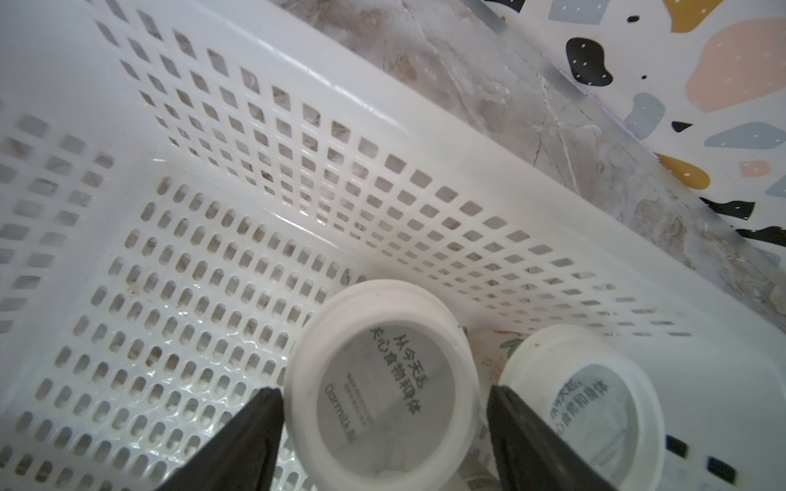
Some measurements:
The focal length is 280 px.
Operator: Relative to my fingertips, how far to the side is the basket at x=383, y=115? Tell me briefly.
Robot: 2 mm left, more or less.
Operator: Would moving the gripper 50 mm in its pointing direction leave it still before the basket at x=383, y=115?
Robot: no
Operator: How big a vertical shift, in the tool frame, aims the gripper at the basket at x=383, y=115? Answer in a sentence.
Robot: Go 83 mm up.
